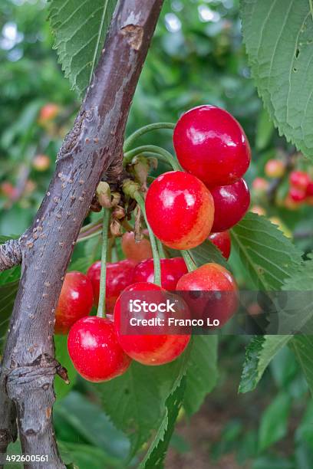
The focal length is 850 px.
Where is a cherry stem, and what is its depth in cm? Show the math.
Pixel: (103, 264)
Edges: (100, 316), (107, 209)
Apparent span = sqrt((107 - 100)^2 + (316 - 209)^2) = 107 px
True span: about 3.1 cm
Distance from the camera = focal length * true span / apparent span = 850 * 3.1 / 107 = 24.6 cm
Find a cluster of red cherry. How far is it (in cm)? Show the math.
Pixel: (177, 230)
Edges: (85, 377), (237, 122)
Apparent span = sqrt((237 - 85)^2 + (377 - 122)^2) = 297 px
True span: about 8.4 cm
Distance from the camera = focal length * true span / apparent span = 850 * 8.4 / 297 = 24.0 cm
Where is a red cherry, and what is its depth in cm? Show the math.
Pixel: (149, 342)
Edges: (127, 286), (163, 363)
Apparent span = sqrt((163 - 127)^2 + (363 - 286)^2) = 85 px
True span: about 2.3 cm
Distance from the camera = focal length * true span / apparent span = 850 * 2.3 / 85 = 23.0 cm
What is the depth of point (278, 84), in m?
0.24
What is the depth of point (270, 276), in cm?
26.8
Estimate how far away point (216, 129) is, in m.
0.24
